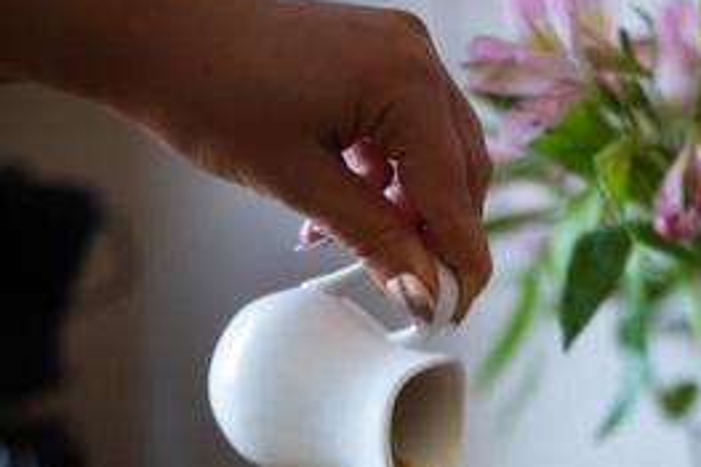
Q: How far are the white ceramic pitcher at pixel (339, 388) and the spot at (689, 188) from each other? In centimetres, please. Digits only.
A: 22.2
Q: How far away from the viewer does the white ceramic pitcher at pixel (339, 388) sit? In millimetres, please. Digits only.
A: 943
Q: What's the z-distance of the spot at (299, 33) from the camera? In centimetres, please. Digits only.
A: 94.7
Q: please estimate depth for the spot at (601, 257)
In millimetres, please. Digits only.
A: 1119
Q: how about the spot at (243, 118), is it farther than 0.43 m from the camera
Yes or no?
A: Yes
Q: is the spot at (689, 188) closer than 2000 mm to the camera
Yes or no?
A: Yes
